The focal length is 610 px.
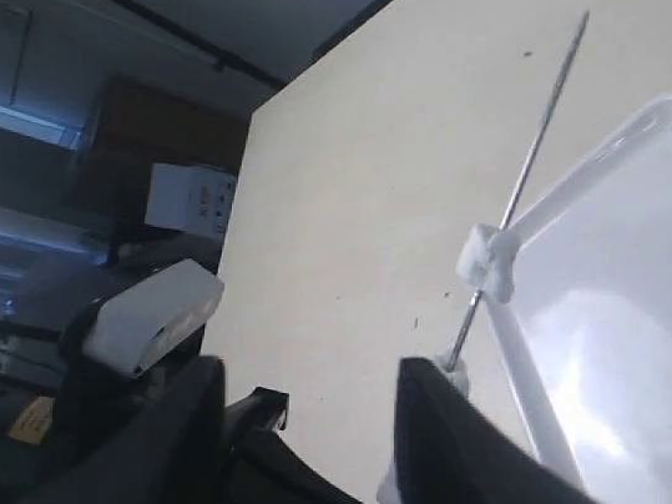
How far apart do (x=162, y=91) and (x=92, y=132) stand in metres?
0.272

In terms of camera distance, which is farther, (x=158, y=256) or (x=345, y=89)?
(x=158, y=256)

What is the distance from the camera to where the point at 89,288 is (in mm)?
2077

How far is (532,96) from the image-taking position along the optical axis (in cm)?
48.6

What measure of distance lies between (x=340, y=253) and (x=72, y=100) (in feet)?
6.329

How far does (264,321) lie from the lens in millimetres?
821

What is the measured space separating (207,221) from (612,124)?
5.069 ft

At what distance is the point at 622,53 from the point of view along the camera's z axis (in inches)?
16.63

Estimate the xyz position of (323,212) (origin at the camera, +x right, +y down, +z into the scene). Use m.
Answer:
(-0.015, -0.048, 0.754)

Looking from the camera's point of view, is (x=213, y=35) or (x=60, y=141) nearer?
(x=213, y=35)

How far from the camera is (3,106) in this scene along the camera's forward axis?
2.415m

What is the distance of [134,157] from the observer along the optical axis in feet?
6.581

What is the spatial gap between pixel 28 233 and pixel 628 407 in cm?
372.6

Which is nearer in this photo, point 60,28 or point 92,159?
point 60,28

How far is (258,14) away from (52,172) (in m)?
1.750

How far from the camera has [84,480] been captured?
7.4 cm

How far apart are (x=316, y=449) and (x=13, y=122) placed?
93.98 inches

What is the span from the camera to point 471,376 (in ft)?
1.511

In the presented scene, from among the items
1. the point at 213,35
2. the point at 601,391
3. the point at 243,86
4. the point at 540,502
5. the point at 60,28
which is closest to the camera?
the point at 540,502

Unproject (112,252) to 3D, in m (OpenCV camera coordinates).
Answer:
(-0.849, 0.002, 2.317)

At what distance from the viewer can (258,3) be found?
144.8cm

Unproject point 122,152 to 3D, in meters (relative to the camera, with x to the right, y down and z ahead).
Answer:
(-0.699, -0.325, 1.992)

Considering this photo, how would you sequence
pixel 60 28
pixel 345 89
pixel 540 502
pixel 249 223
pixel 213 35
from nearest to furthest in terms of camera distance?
pixel 540 502 < pixel 345 89 < pixel 249 223 < pixel 213 35 < pixel 60 28
